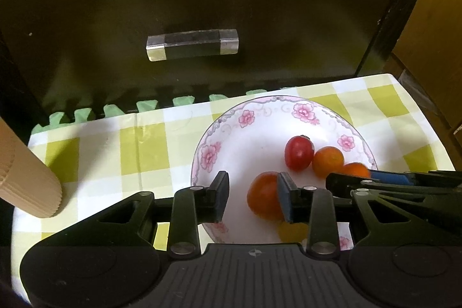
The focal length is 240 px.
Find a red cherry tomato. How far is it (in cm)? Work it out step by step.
Position in the image: (299, 154)
Edges: (299, 135), (299, 171)
Apparent span = 171 - 135 = 36 px
Physical span ≈ 3.6 cm
Depth = focal length × physical span / apparent span = 240 × 3.6 / 36 = 24.0 cm
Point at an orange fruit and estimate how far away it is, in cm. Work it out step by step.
Position in the image: (329, 159)
Edges: (312, 168), (342, 154)
Apparent span = √((342 - 312)² + (168 - 154)²) = 33 px
Physical span ≈ 3.3 cm
Depth = focal length × physical span / apparent span = 240 × 3.3 / 33 = 24.0 cm
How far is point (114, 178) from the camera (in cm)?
21.8
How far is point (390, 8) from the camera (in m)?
0.237
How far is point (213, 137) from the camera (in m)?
0.231
